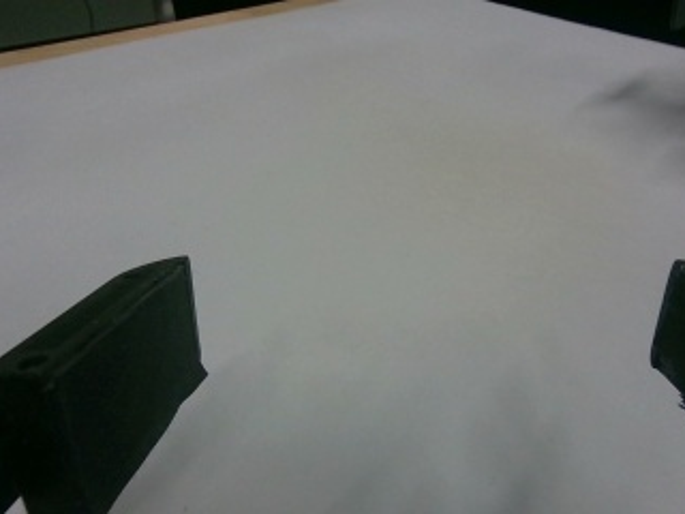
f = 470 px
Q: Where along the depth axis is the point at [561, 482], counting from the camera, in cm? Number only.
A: 13.7
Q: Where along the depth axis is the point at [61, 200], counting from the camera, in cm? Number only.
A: 24.0
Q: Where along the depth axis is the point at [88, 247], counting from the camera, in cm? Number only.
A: 21.4
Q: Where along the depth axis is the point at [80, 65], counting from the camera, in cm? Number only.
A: 37.4
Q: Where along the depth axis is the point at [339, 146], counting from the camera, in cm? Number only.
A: 29.1
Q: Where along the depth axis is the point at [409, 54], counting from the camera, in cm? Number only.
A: 42.8
